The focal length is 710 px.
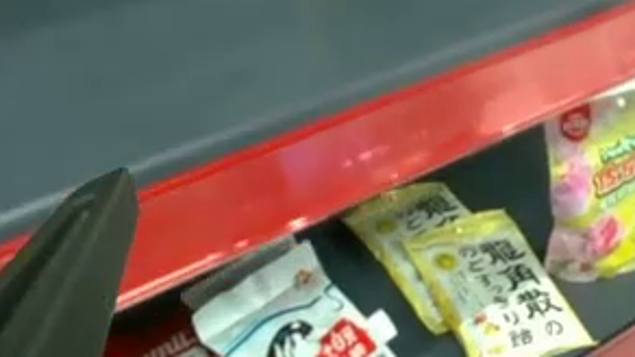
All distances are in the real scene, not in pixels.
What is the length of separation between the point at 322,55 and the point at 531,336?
45.9 cm

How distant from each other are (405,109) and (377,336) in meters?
0.405

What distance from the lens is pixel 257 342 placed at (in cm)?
65.3

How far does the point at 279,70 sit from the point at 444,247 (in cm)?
47.8

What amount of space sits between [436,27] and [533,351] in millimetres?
435

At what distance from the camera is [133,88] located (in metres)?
0.323

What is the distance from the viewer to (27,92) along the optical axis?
32.9cm

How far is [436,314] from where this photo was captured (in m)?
0.713

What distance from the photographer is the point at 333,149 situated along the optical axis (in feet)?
1.000

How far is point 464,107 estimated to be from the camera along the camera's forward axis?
1.081 ft

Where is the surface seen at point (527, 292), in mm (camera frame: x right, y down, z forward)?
(218, 120, 714)

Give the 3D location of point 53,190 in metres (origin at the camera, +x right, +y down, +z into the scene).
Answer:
(-0.099, 0.005, 0.272)

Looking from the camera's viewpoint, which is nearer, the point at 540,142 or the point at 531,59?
the point at 531,59

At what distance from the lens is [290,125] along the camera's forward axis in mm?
297

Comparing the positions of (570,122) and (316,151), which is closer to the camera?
(316,151)

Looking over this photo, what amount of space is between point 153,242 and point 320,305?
1.387 feet

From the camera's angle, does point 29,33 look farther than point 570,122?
No

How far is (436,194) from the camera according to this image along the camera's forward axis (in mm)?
835

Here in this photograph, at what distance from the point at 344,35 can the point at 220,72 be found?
6.2 centimetres

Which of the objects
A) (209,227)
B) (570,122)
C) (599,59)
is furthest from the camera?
(570,122)

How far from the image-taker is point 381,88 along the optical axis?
31.3 cm

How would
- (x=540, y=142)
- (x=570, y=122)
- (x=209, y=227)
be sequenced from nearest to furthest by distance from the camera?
(x=209, y=227) → (x=570, y=122) → (x=540, y=142)

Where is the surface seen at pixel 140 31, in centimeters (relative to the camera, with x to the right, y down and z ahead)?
(-8.7, -7.2, 36.3)
